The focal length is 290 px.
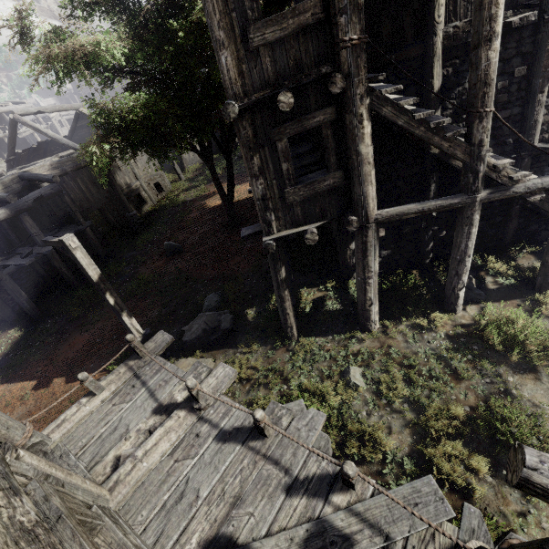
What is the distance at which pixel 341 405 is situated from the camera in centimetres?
694

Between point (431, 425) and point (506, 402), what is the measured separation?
1.57 metres

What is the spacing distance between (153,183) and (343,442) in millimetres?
24945

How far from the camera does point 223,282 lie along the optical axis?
12487 mm

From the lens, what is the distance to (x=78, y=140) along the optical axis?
24719 mm

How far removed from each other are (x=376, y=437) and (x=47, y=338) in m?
13.9

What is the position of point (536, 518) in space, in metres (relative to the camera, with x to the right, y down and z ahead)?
(4.27, 3.98, 4.65)

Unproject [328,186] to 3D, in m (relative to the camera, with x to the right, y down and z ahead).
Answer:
(1.19, -1.93, 6.46)

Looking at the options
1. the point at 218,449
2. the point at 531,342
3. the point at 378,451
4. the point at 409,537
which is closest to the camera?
the point at 409,537

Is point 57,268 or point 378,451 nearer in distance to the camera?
point 378,451

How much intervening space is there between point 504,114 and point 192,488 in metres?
10.7

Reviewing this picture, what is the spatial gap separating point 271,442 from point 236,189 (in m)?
19.0

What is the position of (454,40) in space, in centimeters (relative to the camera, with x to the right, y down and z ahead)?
(410, -532, 675)

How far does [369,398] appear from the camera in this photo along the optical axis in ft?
22.8

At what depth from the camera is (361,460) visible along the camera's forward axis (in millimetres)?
5993

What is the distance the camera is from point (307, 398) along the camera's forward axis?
23.4 ft

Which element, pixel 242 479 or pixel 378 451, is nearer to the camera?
pixel 242 479

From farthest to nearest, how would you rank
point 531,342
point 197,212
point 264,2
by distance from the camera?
point 197,212
point 264,2
point 531,342

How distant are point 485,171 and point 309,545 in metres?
7.37

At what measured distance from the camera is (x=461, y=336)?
758 centimetres

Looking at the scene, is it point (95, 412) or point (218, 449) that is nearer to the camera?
point (218, 449)

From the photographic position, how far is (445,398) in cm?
649

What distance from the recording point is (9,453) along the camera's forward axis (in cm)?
307
